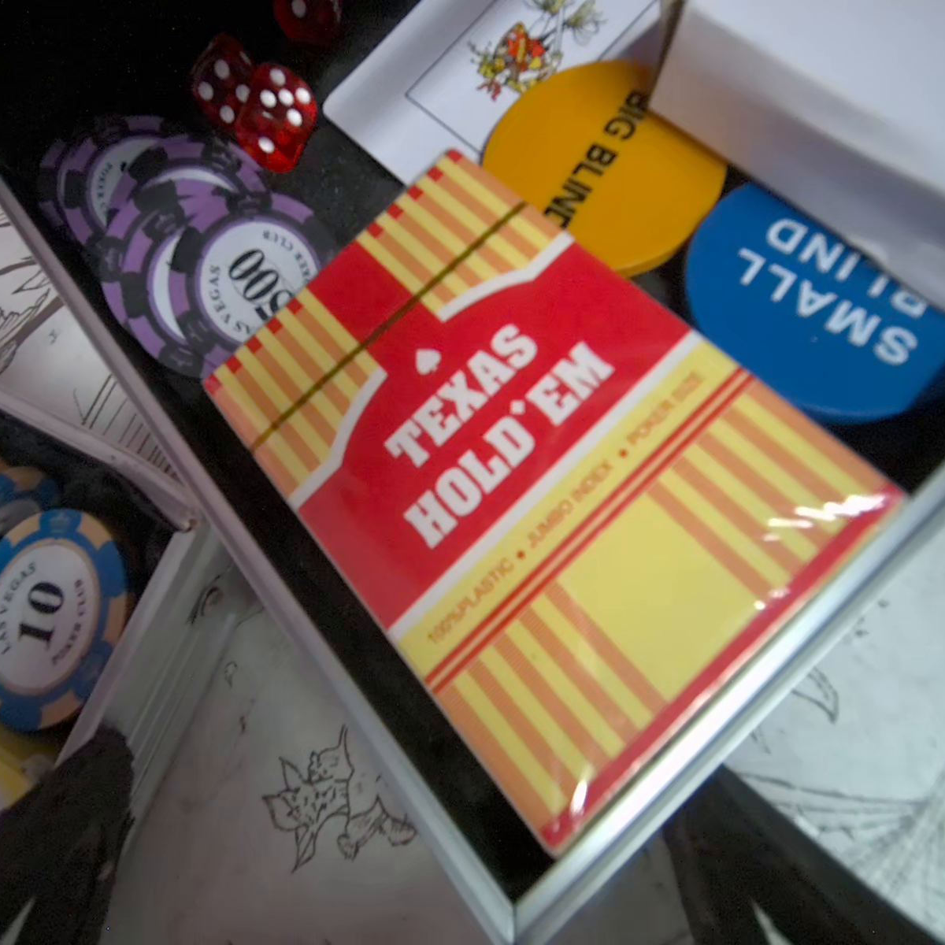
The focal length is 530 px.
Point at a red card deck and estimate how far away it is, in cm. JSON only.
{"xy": [546, 507], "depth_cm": 7.4}
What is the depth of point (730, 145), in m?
0.09
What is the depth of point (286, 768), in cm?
11.1
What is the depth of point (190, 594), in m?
0.10
